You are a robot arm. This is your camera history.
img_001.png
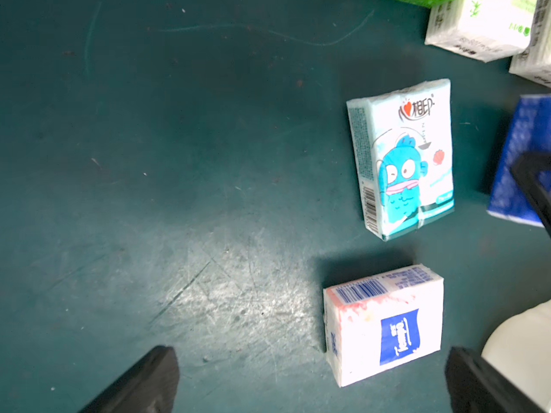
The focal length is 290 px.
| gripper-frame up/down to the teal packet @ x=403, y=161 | 3.8 centimetres up |
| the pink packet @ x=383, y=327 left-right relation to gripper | right |
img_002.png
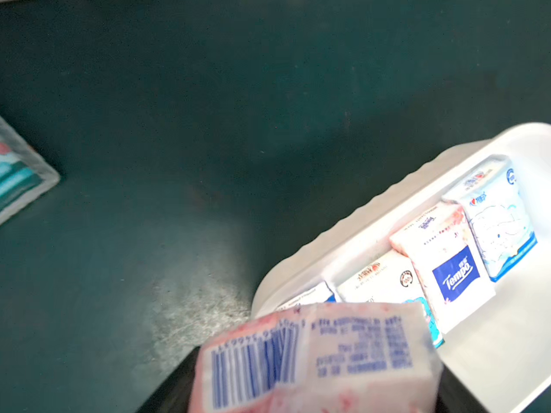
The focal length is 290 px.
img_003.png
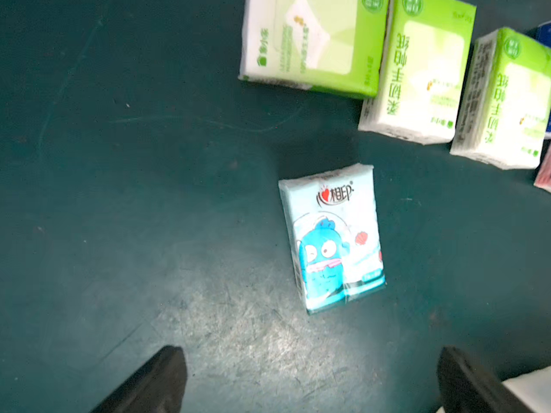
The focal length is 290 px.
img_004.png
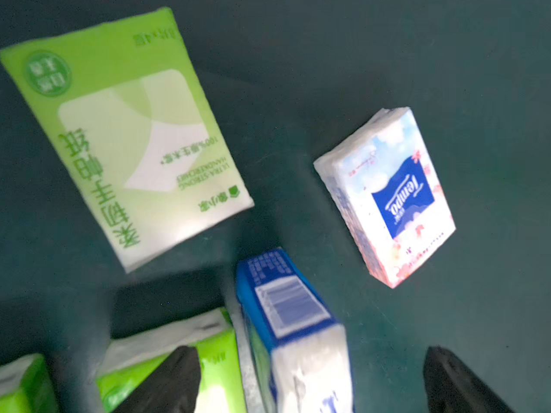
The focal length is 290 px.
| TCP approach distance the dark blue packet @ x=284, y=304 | 1.2 centimetres |
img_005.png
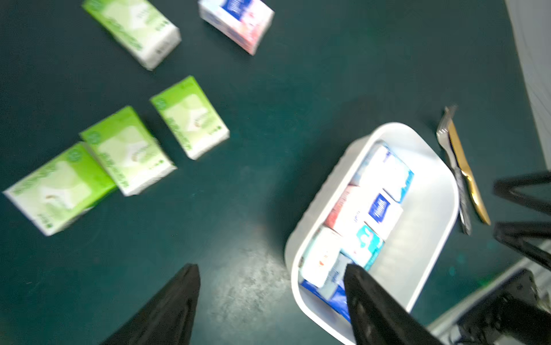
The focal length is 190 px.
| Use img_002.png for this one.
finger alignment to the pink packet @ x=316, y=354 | 0.0 centimetres right; 2.9 centimetres up |
